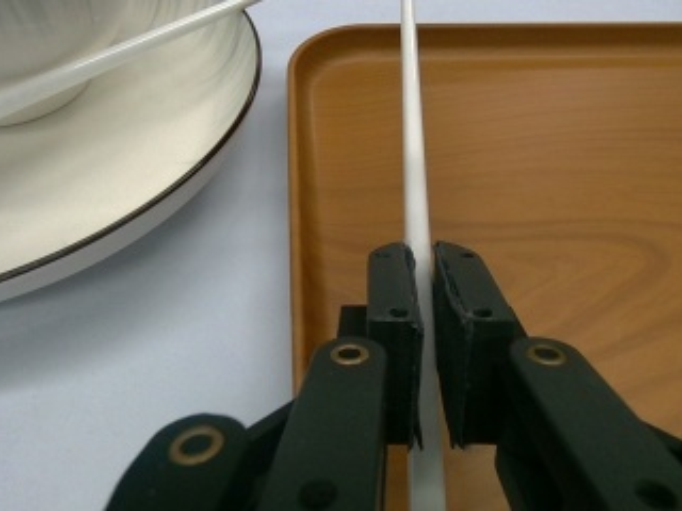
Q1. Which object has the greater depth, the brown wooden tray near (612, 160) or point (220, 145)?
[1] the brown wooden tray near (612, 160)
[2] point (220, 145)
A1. [1]

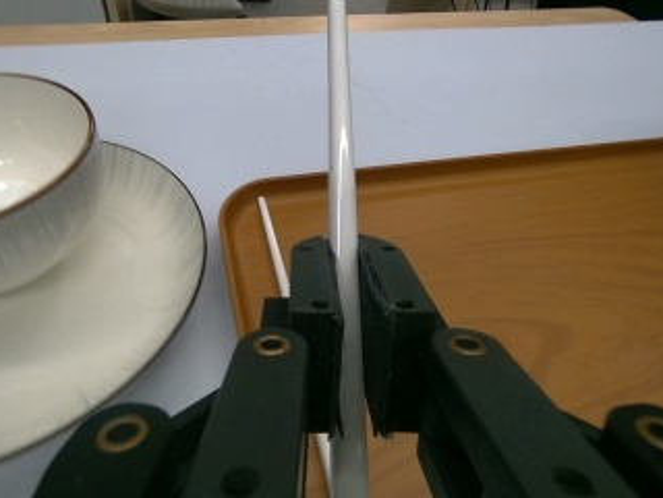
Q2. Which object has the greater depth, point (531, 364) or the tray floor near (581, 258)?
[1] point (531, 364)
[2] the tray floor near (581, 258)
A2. [2]

